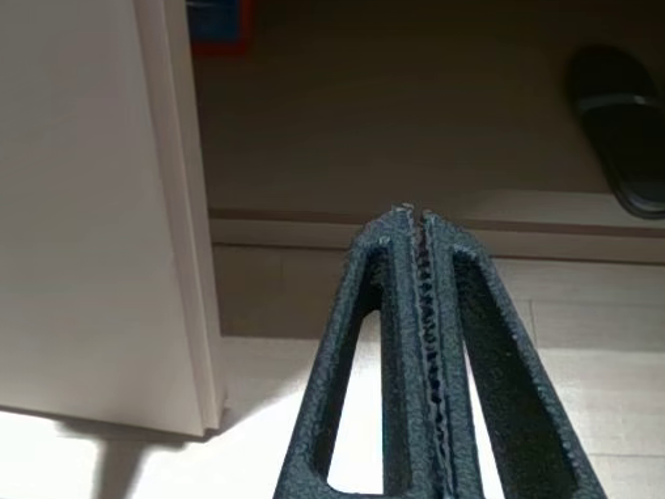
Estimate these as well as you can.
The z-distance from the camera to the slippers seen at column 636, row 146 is 1.026 m.
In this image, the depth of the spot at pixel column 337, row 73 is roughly 1.115 m.
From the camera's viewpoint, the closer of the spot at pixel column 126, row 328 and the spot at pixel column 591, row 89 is the spot at pixel column 126, row 328.
